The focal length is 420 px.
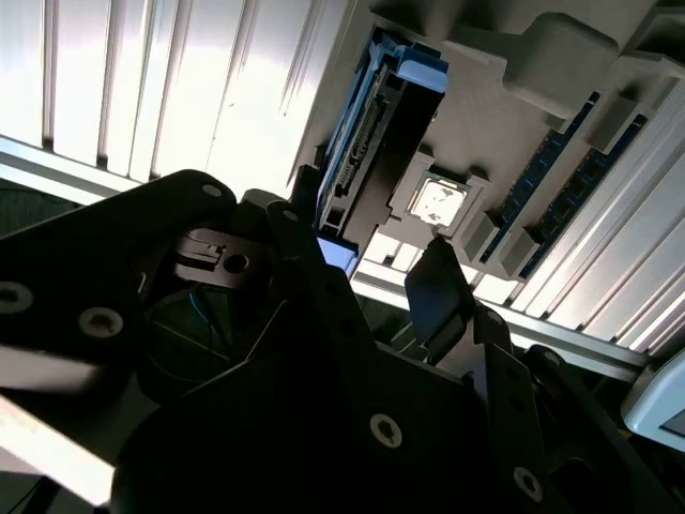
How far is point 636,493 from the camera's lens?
0.276ft

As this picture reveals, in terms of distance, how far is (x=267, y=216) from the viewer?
111mm

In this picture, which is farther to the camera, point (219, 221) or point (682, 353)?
point (682, 353)

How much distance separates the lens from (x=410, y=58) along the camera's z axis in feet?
0.436

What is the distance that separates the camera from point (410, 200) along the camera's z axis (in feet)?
1.034

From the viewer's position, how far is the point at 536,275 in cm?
36.7

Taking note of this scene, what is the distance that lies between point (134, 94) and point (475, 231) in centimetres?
27.1

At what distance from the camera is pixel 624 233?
13.52 inches

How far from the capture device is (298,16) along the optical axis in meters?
0.269

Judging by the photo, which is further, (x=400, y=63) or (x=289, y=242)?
(x=400, y=63)

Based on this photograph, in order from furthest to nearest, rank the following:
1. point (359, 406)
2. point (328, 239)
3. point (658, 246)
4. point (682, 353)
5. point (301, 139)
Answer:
point (682, 353)
point (658, 246)
point (301, 139)
point (328, 239)
point (359, 406)

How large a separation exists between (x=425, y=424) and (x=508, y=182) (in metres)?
0.276

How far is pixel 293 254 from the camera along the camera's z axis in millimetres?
99

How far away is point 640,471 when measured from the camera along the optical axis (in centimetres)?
9.0

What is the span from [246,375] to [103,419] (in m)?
0.023

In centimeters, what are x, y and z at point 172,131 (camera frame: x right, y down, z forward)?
(-12.3, -9.1, 30.8)

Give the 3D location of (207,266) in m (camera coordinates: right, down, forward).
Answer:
(-0.034, 0.003, 0.107)

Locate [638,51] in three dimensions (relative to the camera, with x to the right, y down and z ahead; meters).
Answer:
(0.183, -0.125, 0.258)

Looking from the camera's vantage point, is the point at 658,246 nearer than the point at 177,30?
No

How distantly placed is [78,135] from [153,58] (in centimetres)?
8.5

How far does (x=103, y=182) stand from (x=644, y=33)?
38.7 centimetres

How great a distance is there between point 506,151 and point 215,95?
211 millimetres

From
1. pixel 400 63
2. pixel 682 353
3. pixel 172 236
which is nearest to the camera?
pixel 172 236
